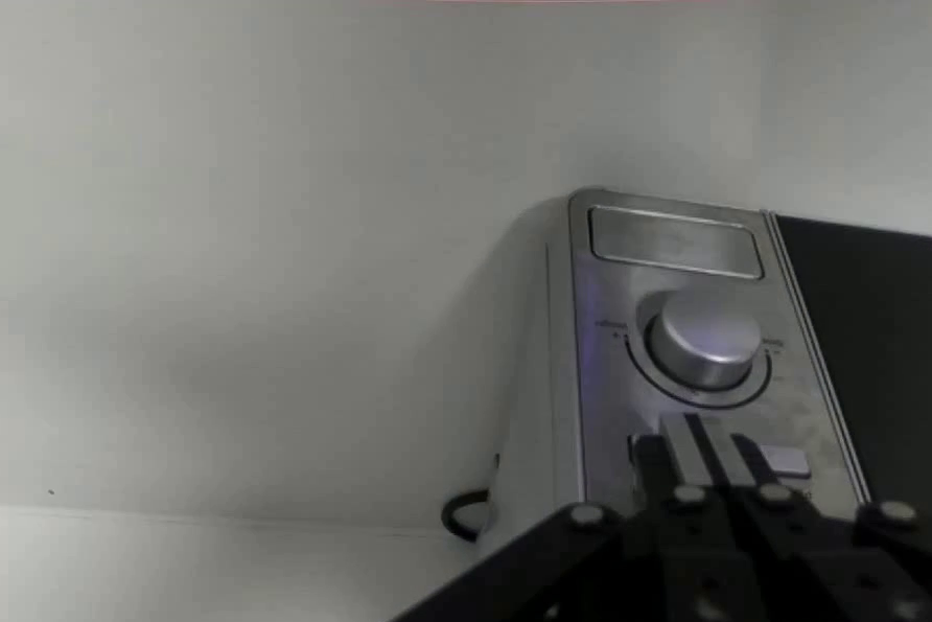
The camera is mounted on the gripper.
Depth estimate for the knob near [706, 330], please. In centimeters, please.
20.3 cm
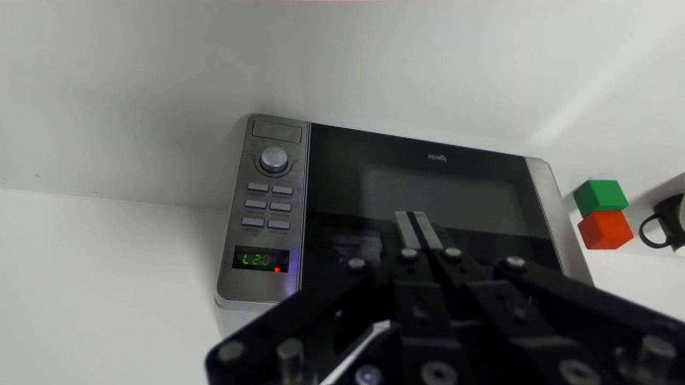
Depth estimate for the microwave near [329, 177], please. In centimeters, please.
43.7 cm
